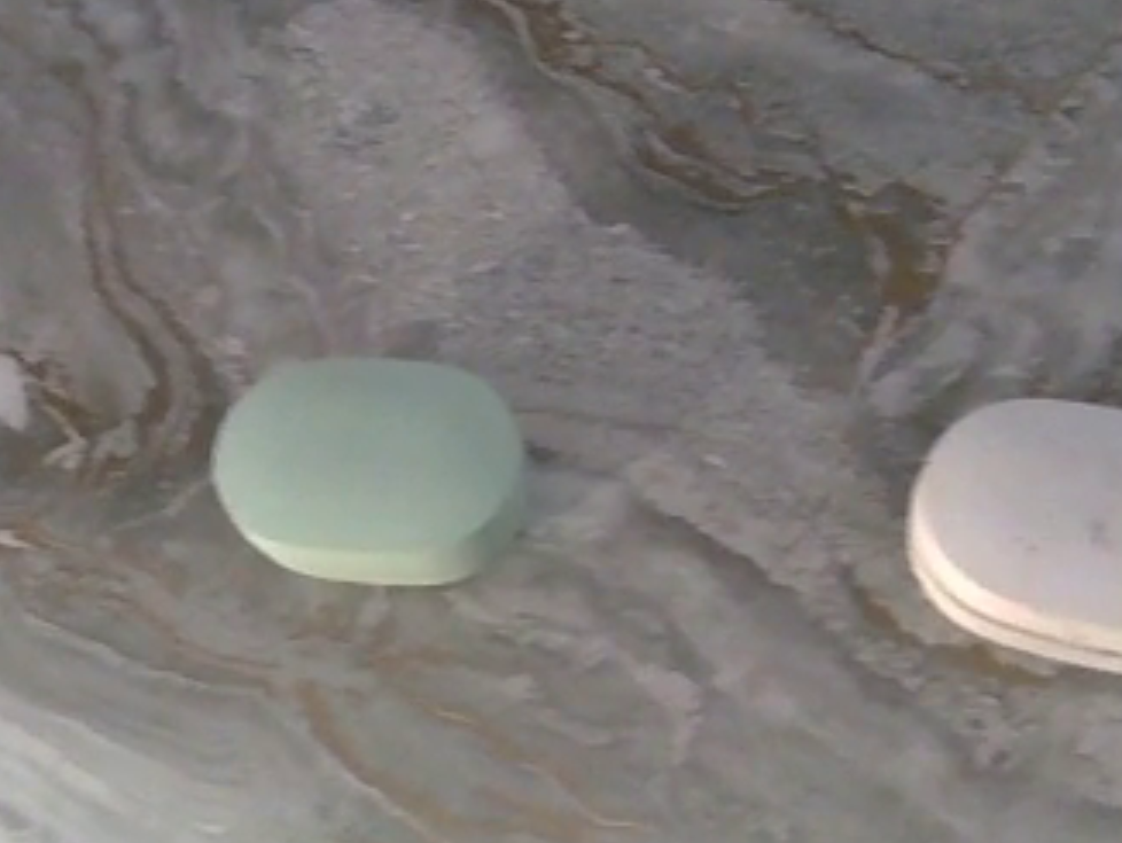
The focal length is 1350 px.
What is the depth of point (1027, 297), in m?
0.264
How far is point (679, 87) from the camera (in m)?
0.300
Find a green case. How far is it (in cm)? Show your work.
Location: (373, 466)
Edge pixels: (211, 473), (524, 473)
Size in the image = 524 - 211 = 313 px
Actual size ≈ 6.0 cm
Distance = focal length × actual size / size in the image = 1350 × 6.0 / 313 = 25.9 cm
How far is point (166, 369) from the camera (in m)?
0.298
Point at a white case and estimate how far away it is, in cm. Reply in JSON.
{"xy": [1109, 538], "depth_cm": 21.6}
